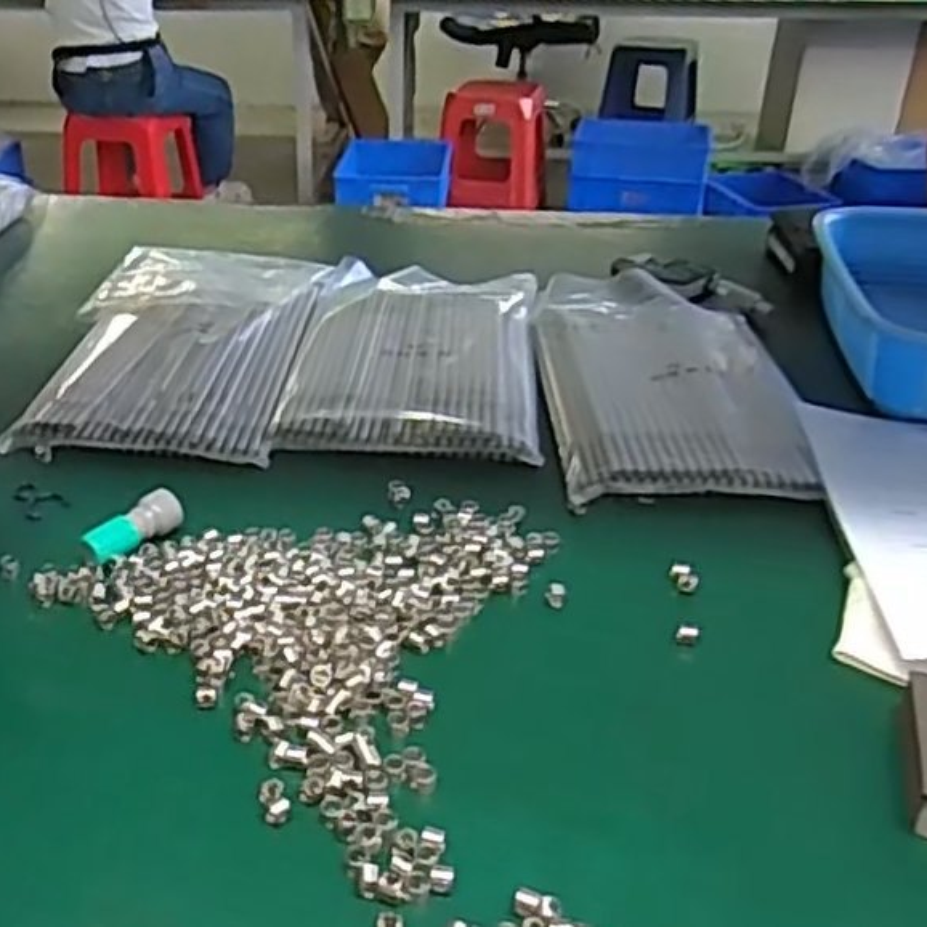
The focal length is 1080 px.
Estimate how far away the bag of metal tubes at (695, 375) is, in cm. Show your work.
Opposite edges: (543, 394), (795, 394)
Actual span ≈ 19.0 cm
Span in pixels = 795 − 543 = 252 px
Depth = focal length × actual span ÷ span in pixels = 1080 × 19.0 ÷ 252 = 81.4 cm
